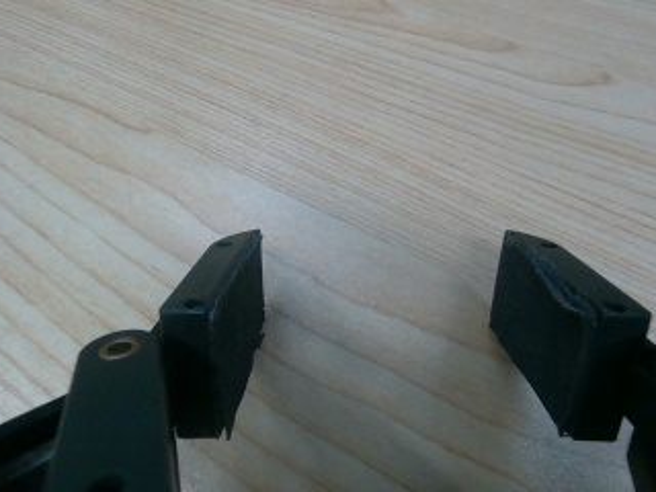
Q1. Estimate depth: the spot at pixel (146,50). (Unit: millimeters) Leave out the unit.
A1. 161

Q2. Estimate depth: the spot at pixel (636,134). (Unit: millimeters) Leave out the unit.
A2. 135

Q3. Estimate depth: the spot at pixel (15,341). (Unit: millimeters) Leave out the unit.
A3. 108

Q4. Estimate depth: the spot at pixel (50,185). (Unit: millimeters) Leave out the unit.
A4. 131

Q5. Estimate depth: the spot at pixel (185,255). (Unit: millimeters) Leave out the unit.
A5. 119

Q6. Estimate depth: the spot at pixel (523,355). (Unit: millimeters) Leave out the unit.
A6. 80

